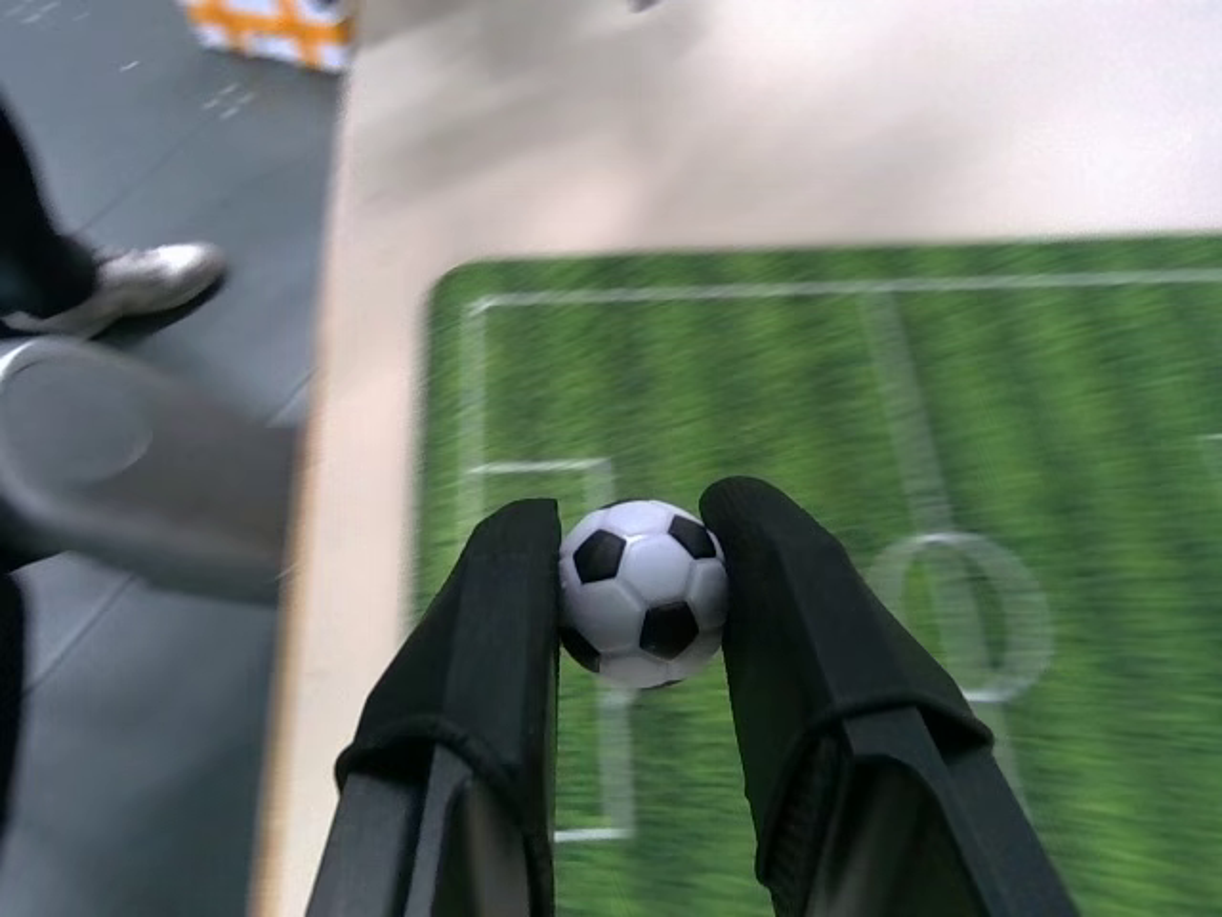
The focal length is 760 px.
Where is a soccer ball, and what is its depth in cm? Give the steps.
Position in the image: (642, 591)
Endpoints: (643, 501), (643, 688)
Size in pixels = 688 - 501 = 187 px
Actual size ≈ 2.2 cm
Distance from the camera = focal length × actual size / size in pixels = 760 × 2.2 / 187 = 8.9 cm
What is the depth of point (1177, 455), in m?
0.178
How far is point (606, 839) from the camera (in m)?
0.150
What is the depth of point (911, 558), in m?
0.171
